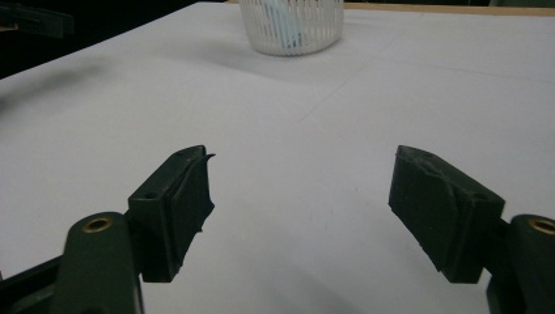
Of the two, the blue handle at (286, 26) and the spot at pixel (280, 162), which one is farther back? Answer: Looks like the blue handle at (286, 26).
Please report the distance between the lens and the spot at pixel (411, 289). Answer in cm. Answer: Maybe 12.8 centimetres.
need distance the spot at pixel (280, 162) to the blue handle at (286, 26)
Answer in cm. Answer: Straight line: 18.2 centimetres.
